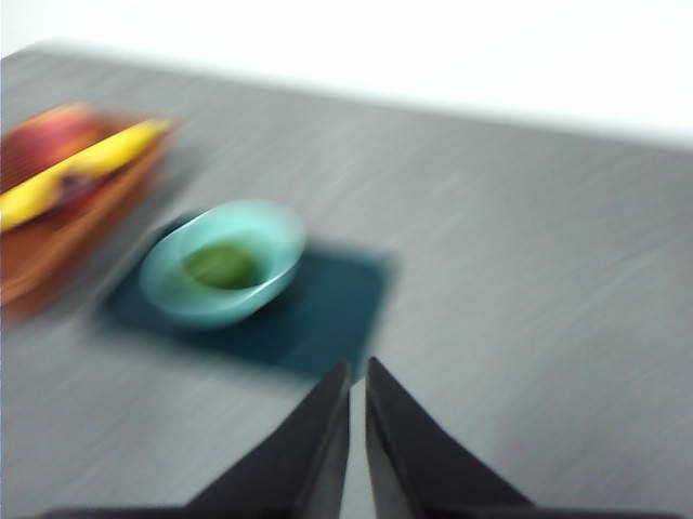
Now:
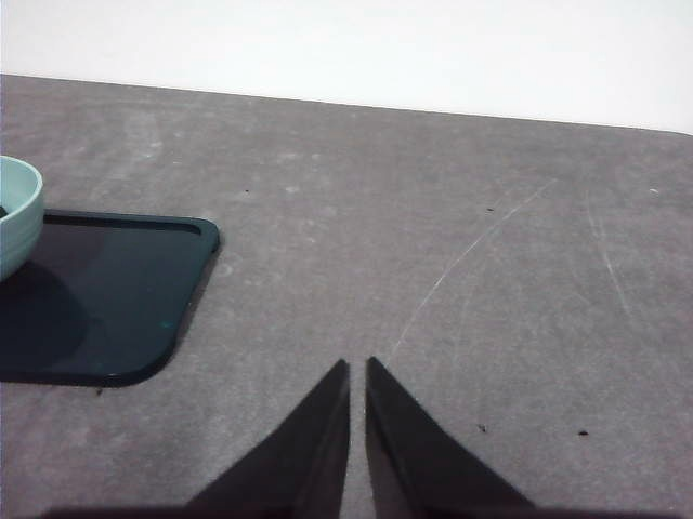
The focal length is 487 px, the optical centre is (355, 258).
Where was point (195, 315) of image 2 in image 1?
[377, 342]
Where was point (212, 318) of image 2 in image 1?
[388, 346]
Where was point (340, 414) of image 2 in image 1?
on the gripper
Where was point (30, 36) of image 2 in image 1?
[244, 44]
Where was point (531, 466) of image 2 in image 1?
[591, 499]
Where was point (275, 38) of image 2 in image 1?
[445, 56]
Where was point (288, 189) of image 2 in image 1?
[443, 225]
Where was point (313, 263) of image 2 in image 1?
[458, 305]
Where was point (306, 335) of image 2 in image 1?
[450, 371]
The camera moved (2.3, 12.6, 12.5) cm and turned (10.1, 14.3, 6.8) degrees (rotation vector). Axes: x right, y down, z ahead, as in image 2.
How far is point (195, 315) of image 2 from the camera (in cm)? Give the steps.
Same point in image 1: (377, 342)
Lens distortion: small
With the camera's turn undone = (377, 342) rotated by (-10.1, -14.3, -6.8) degrees = (268, 441)
Shift in y = 441 − 315 = 126 px
Pixels from centre = 441 − 258 = 183 px
Depth = (focal length × move down − pixels from centre × move ahead) / shift = (487 × 12.6 − 183 × 12.5) / 126 = (6136.2 − 2287.5) / 126 = 3848.7 / 126 = 30.5 cm
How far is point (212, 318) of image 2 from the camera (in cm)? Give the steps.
Same point in image 1: (388, 346)
Lens distortion: small
With the camera's turn undone = (388, 346) rotated by (-10.1, -14.3, -6.8) degrees = (280, 443)
Shift in y = 443 − 318 = 125 px
Pixels from centre = 443 − 258 = 185 px
Depth = (focal length × move down − pixels from centre × move ahead) / shift = (487 × 12.6 − 185 × 12.5) / 125 = (6136.2 − 2312.5) / 125 = 3823.7 / 125 = 30.6 cm
